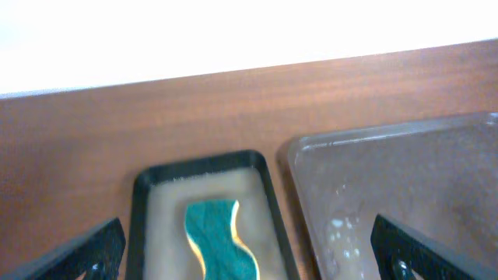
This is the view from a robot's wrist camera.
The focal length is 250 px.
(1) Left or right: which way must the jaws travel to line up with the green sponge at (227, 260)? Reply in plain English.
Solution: Aligning the TCP with the green sponge at (227, 260) requires a shift to the left.
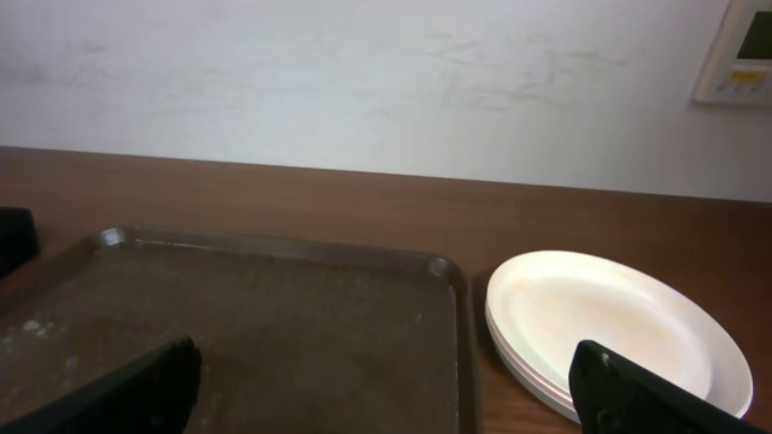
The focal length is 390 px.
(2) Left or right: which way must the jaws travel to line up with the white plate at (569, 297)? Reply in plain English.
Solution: Aligning the TCP with the white plate at (569, 297) requires a shift to the right.
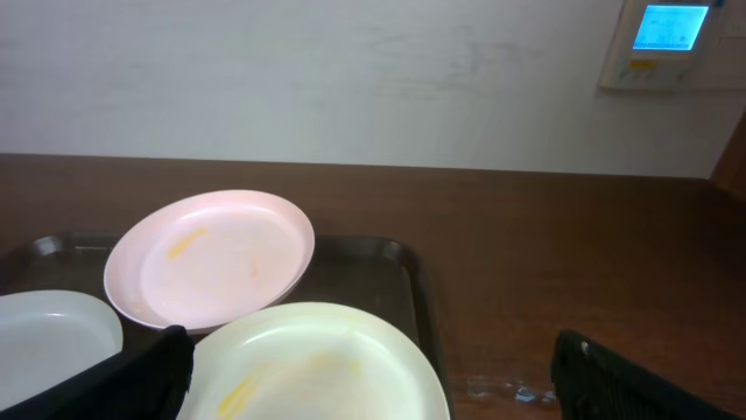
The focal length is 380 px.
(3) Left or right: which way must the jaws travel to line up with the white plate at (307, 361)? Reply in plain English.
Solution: Aligning the TCP with the white plate at (307, 361) requires a shift to the left.
